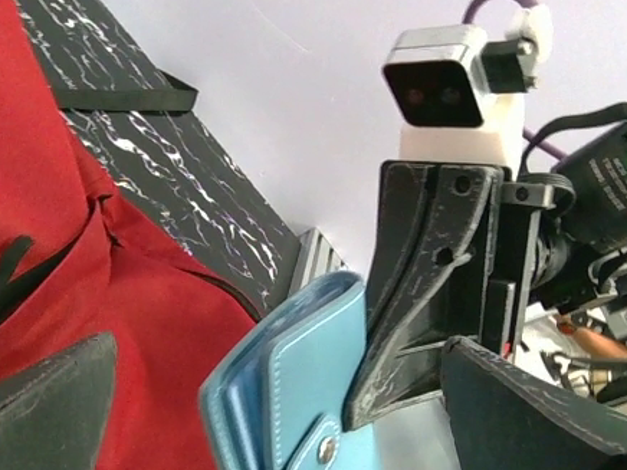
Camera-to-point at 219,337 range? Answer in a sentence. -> From the viewpoint of this photo, the point at 219,337 is 40.7 cm away.
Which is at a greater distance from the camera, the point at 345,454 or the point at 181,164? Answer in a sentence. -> Between the point at 181,164 and the point at 345,454, the one that lies farther from the camera is the point at 181,164.
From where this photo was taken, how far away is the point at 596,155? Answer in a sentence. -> From the viewpoint of this photo, the point at 596,155 is 29.7 cm away.
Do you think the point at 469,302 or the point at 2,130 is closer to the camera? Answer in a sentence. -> Between the point at 2,130 and the point at 469,302, the nearer to the camera turns out to be the point at 469,302.
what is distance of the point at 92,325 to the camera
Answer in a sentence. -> Along the camera's viewing axis, the point at 92,325 is 34.6 cm out.
